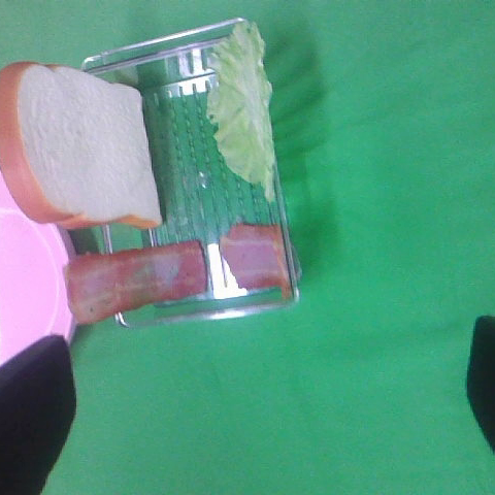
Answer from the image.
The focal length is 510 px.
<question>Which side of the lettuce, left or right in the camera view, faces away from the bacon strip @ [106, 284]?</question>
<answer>right</answer>
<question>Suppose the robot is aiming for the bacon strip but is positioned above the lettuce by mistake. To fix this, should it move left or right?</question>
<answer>left</answer>
